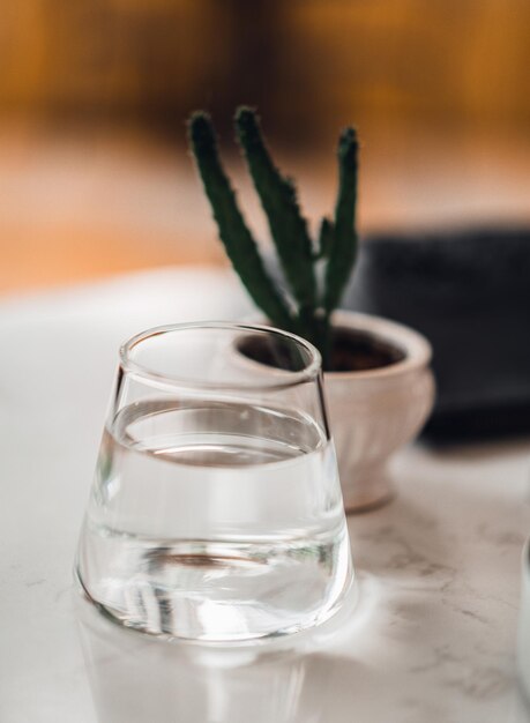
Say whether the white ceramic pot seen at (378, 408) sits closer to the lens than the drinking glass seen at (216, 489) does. No
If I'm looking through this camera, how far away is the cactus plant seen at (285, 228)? About 61.3 cm from the camera.
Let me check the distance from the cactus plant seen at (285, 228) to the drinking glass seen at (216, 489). They're about 14.6 cm apart.
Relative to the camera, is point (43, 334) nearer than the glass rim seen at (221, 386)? No
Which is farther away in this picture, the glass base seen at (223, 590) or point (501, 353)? Point (501, 353) is farther.
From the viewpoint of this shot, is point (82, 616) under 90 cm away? Yes
